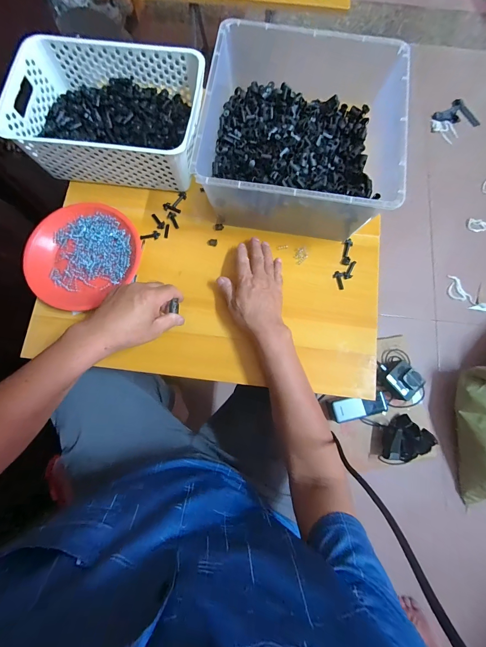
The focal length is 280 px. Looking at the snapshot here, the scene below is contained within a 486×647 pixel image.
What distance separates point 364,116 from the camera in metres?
0.529

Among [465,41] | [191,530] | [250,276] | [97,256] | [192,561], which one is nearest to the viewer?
[192,561]

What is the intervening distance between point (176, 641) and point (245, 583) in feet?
0.260

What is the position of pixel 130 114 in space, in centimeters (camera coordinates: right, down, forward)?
(-20.3, -37.9, 51.2)

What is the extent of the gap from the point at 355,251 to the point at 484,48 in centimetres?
156.4

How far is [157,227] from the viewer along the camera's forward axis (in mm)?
525

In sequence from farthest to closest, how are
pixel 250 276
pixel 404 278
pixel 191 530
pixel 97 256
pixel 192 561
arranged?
pixel 404 278
pixel 97 256
pixel 250 276
pixel 191 530
pixel 192 561

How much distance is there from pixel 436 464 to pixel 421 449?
0.447m

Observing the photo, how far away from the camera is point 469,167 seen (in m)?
1.102

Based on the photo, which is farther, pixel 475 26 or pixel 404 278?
pixel 475 26

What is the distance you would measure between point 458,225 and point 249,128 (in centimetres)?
101.3

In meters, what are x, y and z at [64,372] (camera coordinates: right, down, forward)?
(-0.211, 0.058, 0.336)

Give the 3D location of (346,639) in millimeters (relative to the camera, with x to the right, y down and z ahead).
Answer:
(78, 241, 215)

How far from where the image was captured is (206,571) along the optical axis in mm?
265

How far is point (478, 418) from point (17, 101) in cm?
128.2

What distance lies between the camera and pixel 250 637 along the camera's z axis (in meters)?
0.213

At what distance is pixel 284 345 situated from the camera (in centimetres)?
42.2

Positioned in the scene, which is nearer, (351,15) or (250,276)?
(250,276)

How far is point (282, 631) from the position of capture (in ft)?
0.719

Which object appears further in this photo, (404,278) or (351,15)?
(351,15)

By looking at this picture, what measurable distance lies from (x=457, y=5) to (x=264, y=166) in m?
1.815

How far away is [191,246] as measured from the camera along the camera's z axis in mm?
520

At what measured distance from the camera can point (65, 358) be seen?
34.0 centimetres
